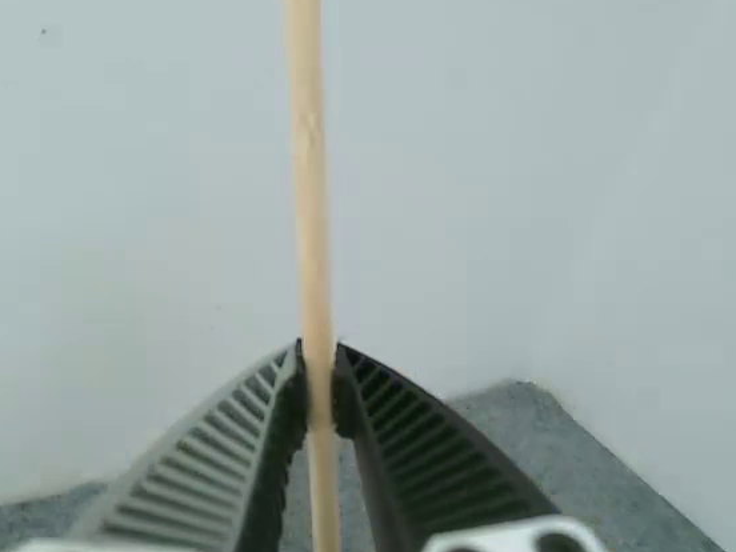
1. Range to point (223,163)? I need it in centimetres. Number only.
35.9
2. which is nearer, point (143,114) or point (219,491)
point (219,491)
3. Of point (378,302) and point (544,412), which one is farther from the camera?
point (544,412)
